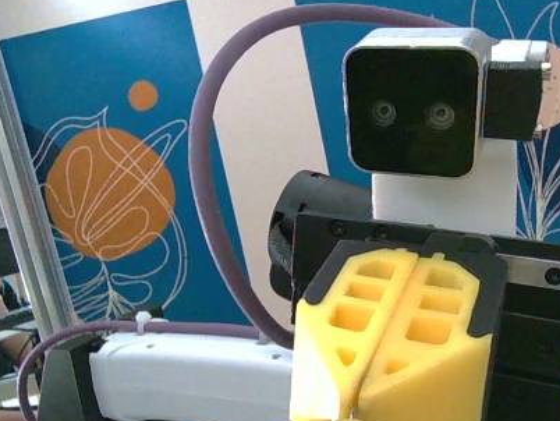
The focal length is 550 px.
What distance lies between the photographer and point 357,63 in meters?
0.174

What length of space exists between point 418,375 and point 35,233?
0.674 metres

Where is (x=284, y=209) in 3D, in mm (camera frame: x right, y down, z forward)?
(3, 0, 286)

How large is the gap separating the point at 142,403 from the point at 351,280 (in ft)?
0.844

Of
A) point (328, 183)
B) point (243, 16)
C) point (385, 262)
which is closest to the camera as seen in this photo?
point (385, 262)

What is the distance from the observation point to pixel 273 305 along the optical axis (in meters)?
0.694

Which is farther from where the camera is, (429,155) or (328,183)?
(328,183)

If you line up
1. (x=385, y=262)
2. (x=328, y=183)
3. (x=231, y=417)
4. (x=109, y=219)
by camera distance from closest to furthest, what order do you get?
(x=385, y=262), (x=328, y=183), (x=231, y=417), (x=109, y=219)

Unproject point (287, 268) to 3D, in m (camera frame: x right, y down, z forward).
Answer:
(0.004, 0.030, 0.283)

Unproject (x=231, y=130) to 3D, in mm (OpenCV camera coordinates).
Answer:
(-56, -95, 676)

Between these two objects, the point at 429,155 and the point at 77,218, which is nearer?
the point at 429,155

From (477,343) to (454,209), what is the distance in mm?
74

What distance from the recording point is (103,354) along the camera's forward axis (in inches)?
14.36

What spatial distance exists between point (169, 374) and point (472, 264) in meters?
0.242

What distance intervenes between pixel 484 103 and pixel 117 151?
1.940 feet

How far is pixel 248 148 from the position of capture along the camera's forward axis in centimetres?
67.6

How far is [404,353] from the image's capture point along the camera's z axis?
0.120 meters

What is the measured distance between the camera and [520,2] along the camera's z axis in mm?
621

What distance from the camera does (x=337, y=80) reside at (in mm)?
655

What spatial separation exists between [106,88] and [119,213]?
0.497 feet

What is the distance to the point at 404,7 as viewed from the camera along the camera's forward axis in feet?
2.092

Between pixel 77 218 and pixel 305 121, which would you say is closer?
pixel 305 121

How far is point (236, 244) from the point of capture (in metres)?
0.691
